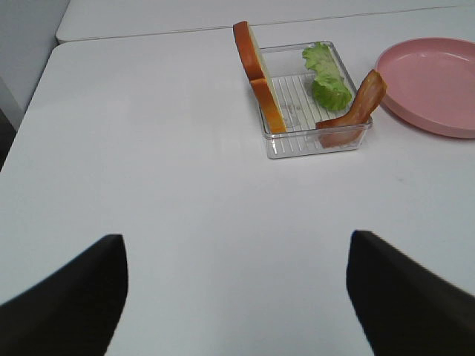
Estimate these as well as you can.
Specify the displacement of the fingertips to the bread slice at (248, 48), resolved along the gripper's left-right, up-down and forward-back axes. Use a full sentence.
Relative to the gripper's fingertips, the bread slice is positioned 1.9 cm to the right, 4.4 cm up and 34.6 cm forward.
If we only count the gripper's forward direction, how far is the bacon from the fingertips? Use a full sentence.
Along the gripper's pointing direction, the bacon lies ahead of the fingertips by 33.8 cm.
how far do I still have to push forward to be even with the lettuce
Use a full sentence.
The gripper's remaining advance to be level with the lettuce is 39.0 cm.
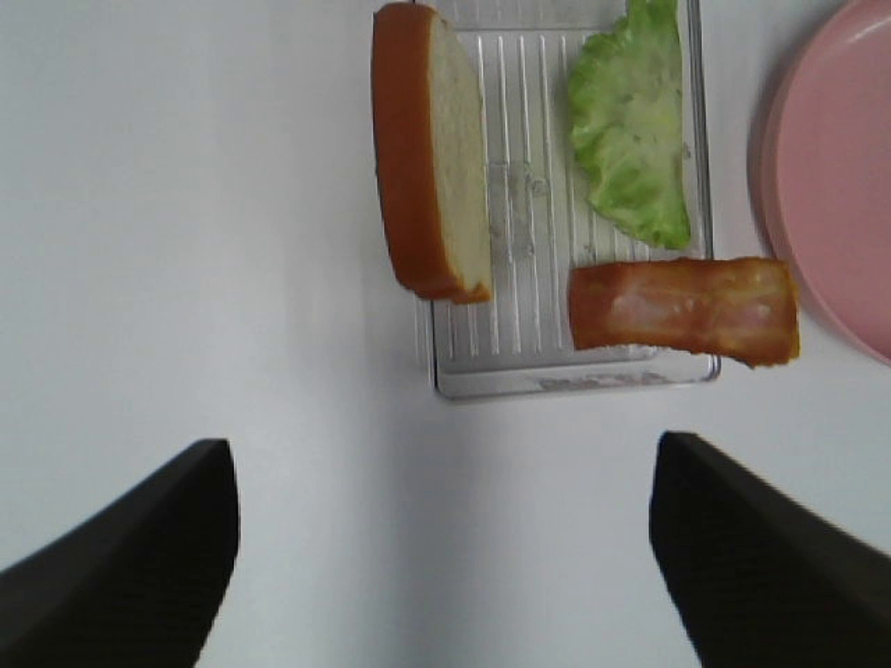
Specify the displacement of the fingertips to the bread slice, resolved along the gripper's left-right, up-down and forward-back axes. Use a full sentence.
Relative to the gripper's fingertips, the bread slice is positioned 0.4 cm to the left, 5.9 cm up and 12.9 cm forward.
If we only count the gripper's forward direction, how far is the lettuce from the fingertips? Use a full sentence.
Along the gripper's pointing direction, the lettuce lies ahead of the fingertips by 21.2 cm.
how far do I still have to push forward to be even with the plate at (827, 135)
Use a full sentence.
The gripper's remaining advance to be level with the plate at (827, 135) is 27.6 cm.
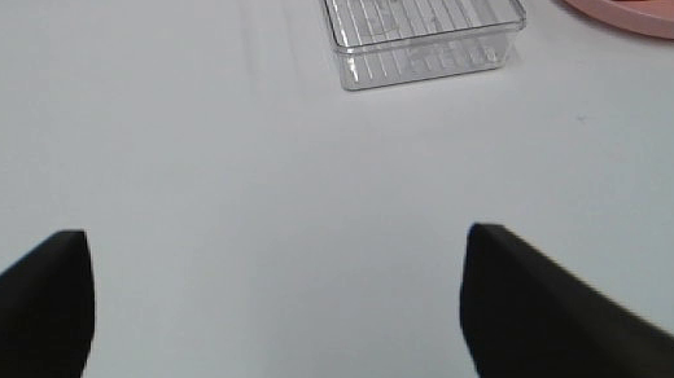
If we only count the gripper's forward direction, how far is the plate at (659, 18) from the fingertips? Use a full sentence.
Along the gripper's pointing direction, the plate lies ahead of the fingertips by 34.6 cm.
